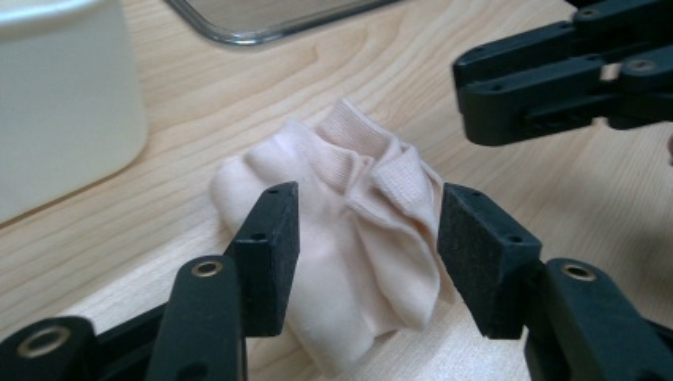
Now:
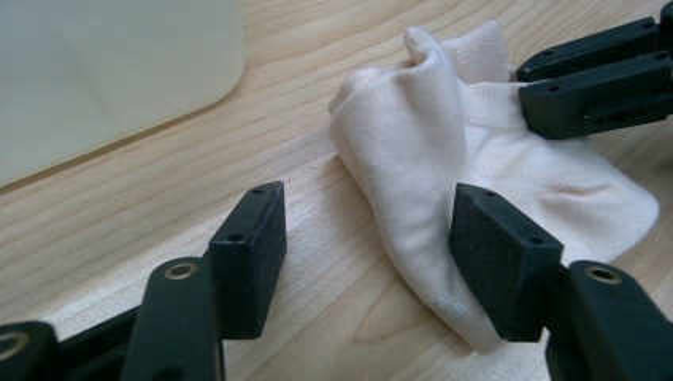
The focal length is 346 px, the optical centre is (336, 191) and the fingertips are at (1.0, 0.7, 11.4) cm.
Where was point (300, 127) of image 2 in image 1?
[201, 188]
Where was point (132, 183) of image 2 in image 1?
[39, 252]
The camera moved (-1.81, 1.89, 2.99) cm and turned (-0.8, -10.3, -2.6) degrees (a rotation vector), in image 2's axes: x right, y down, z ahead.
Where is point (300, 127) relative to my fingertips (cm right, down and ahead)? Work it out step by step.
In image 1: (201, 188)
Lens distortion: small
With the camera's turn undone = (201, 188) rotated by (0.8, 10.3, 2.6) degrees = (269, 179)
Parallax in y = 179 - 127 = 52 px
Pixels from centre = 179 - 191 = -12 px
Depth = (focal length · move down - pixels from centre · move ahead) / parallax = (346 · 1.89 - (-12) · 2.99) / 52 = (653.94 - (-35.88)) / 52 = 689.82 / 52 = 13.3 cm
Right of the camera = (x - centre x) · depth / focal length = (300 - 336) · 13.3 / 346 = -1.4 cm
Down from the camera = (y - centre y) · depth / focal length = (127 - 191) · 13.3 / 346 = -2.5 cm
From the fingertips = (right, down, depth) - fingertips = (-1.4, -2.5, 13.3) - (1.0, 0.7, 11.4) = (-2.4, -3.2, 1.9) cm
Between the fingers? no
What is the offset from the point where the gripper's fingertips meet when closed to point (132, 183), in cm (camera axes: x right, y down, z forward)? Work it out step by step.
In image 1: (39, 252)
Lens distortion: small
With the camera's turn undone = (39, 252) rotated by (0.8, 10.3, 2.6) degrees = (132, 229)
Parallax in y = 229 - 183 = 46 px
Pixels from centre = 229 - 191 = 38 px
Depth = (focal length · move down - pixels from centre · move ahead) / parallax = (346 · 1.89 - 38 · 2.99) / 46 = (653.94 - 113.62) / 46 = 540.32 / 46 = 11.7 cm
Right of the camera = (x - centre x) · depth / focal length = (132 - 336) · 11.7 / 346 = -6.9 cm
Down from the camera = (y - centre y) · depth / focal length = (183 - 191) · 11.7 / 346 = -0.3 cm
From the fingertips = (right, down, depth) - fingertips = (-6.9, -0.3, 11.7) - (1.0, 0.7, 11.4) = (-7.9, -1.0, 0.3) cm
Between the fingers? no
